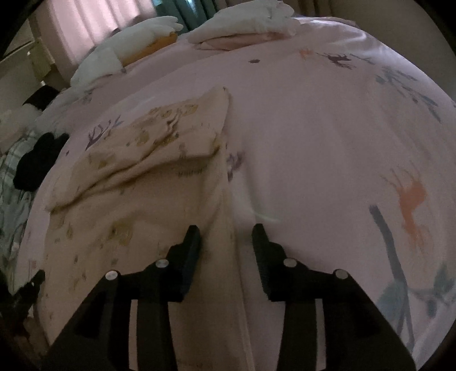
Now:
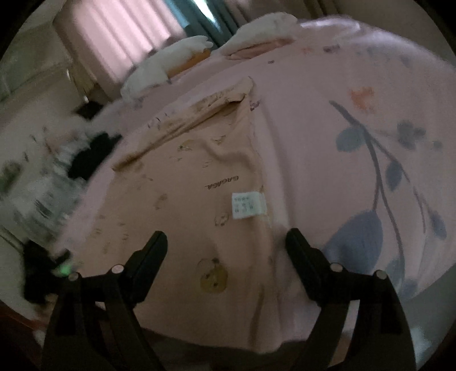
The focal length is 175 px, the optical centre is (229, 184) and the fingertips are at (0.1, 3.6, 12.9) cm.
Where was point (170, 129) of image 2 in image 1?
[102, 174]
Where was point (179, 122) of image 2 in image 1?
[113, 162]
